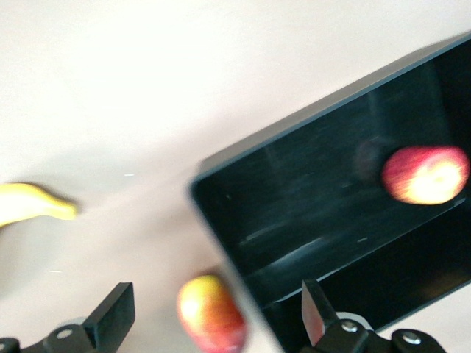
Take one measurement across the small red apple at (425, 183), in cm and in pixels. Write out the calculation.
True span ≈ 6.3 cm
Endpoints: (425, 146), (425, 204)
Apparent span = 204 - 146 = 58 px
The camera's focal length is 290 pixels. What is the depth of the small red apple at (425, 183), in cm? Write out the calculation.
Distance from the camera = focal length · true span / apparent span = 290 · 6.3 / 58 = 31.5 cm
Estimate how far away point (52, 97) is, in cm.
28.5
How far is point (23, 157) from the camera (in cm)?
29.4
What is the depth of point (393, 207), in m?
0.382
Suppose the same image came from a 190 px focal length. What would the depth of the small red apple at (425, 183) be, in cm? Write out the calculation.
Distance from the camera = focal length · true span / apparent span = 190 · 6.3 / 58 = 20.6 cm
